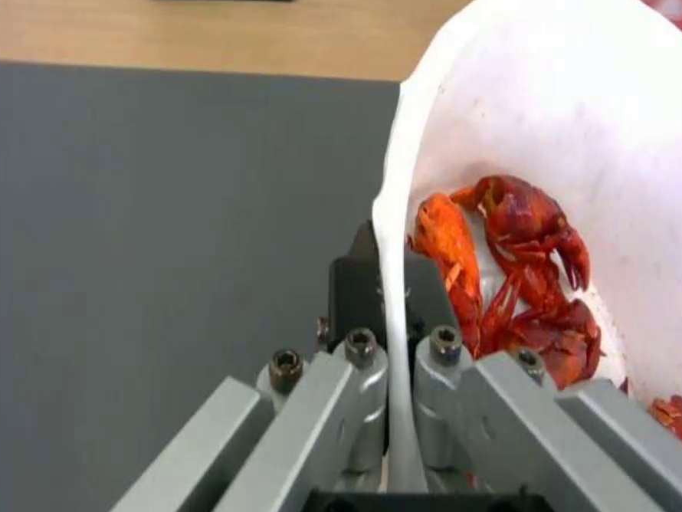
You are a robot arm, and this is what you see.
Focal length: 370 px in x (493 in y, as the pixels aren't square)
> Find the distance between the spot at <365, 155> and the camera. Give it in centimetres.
44.2 cm
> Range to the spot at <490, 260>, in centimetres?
21.5 cm
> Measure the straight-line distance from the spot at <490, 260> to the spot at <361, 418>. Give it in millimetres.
148 mm
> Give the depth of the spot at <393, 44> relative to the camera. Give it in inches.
23.4 in
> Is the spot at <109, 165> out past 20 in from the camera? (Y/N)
N
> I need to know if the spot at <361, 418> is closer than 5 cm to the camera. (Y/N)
N
